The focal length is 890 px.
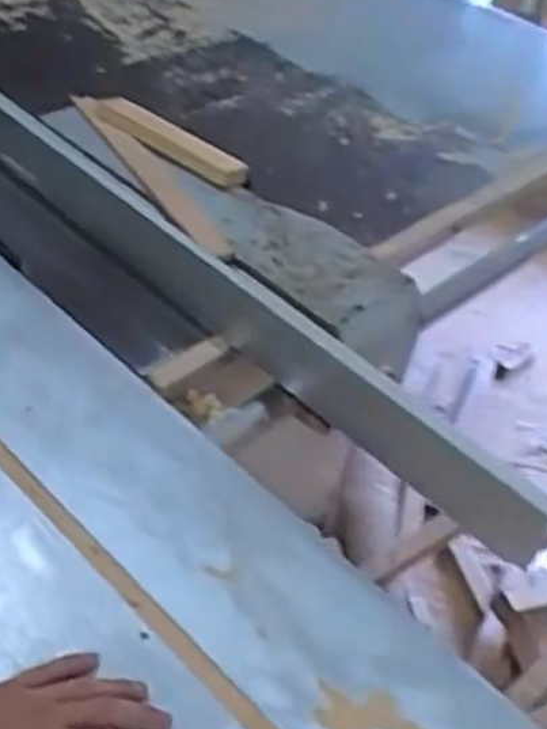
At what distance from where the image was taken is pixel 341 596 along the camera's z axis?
0.725m

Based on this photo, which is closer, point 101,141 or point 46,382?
point 46,382

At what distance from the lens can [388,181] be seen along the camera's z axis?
1216 millimetres

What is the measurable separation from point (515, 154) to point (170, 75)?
1.693 ft

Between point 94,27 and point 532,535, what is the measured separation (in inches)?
42.50

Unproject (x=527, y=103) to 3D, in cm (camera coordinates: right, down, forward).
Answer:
(37.7, -38.7, 136.0)

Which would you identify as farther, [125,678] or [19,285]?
[19,285]

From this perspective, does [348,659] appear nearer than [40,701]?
No

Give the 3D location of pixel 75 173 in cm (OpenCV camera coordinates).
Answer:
(-22.2, -21.3, 99.9)

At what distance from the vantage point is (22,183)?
1.063 metres

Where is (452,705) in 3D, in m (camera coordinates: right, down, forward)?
(0.136, 0.258, 0.668)

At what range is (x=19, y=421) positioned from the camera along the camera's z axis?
82.3 cm

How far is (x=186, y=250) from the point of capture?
0.911 metres

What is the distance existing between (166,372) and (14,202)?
31.7 centimetres

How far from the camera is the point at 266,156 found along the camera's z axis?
1244 mm

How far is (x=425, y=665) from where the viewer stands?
690 millimetres

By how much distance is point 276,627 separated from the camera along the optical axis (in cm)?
69.2

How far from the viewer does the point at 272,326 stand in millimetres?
888

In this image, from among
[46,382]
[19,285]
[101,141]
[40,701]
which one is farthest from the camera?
[101,141]

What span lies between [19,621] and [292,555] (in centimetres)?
22.6

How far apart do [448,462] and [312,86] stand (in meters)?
0.778

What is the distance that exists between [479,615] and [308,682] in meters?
1.060

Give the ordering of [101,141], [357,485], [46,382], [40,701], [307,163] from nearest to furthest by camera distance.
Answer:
[40,701] < [46,382] < [101,141] < [307,163] < [357,485]
